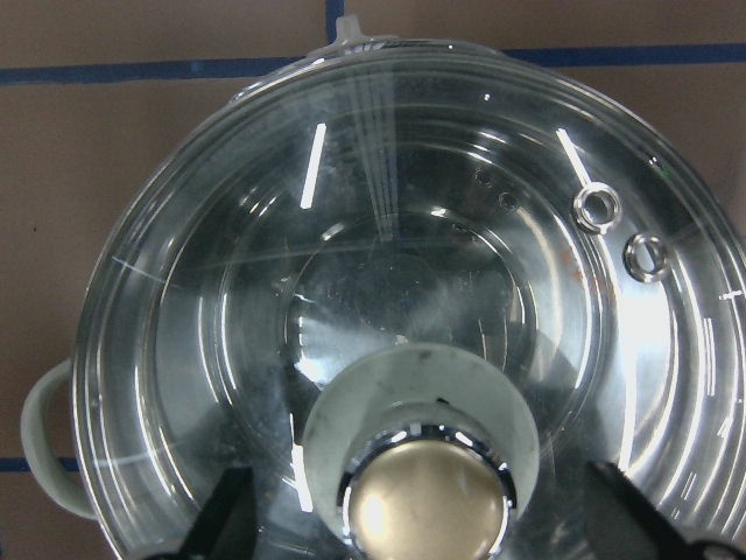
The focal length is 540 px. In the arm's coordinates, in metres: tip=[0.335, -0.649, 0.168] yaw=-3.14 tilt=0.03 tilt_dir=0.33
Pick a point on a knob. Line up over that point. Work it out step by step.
Knob: pixel (424, 506)
Spot straight below the gripper: (415, 475)
Error right in the image ≈ 0.001 m
Error up in the image ≈ 0.006 m (measured in the arm's xy plane; from this camera angle, the point appears below the landing spot)
Image right, in the arm's axes = (cos(yaw), sin(yaw)) = (cos(-3.14), sin(-3.14)) = (-1.000, -0.002)
Image up, in the arm's axes = (-sin(yaw), cos(yaw)) = (0.002, -1.000)
Move = error right · image right + error up · image up = 0.001 · (-1.000, -0.002) + 0.006 · (0.002, -1.000) = (-0.001, -0.006) m
Target = tip + move = (0.335, -0.649) + (-0.001, -0.006) = (0.334, -0.655) m
Length of the move = √((-0.001)² + (-0.006)²) = 0.006 m
Lined up to begin with (within 0.02 m)? 0.006 < 0.02, so yes
